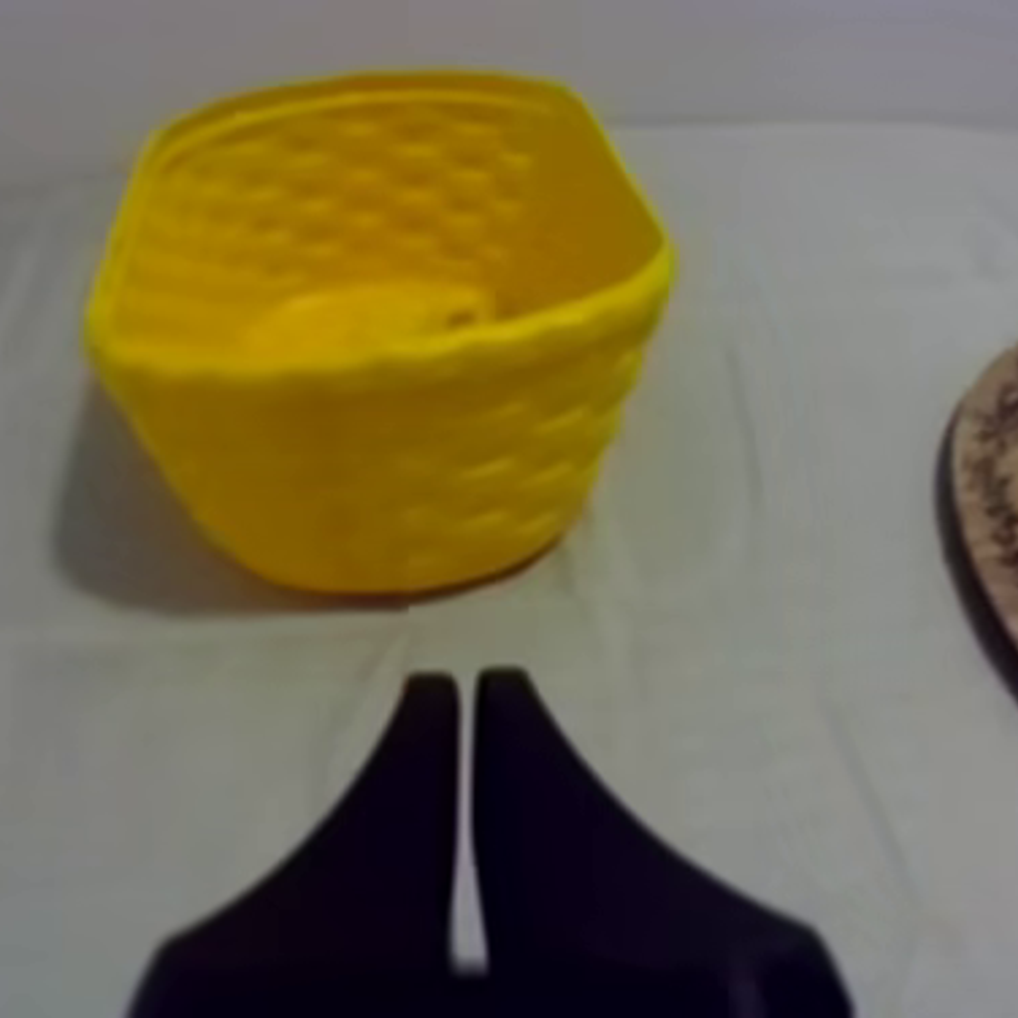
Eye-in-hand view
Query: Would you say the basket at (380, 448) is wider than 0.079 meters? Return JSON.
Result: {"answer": true}
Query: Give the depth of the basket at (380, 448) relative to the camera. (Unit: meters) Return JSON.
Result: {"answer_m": 0.315}
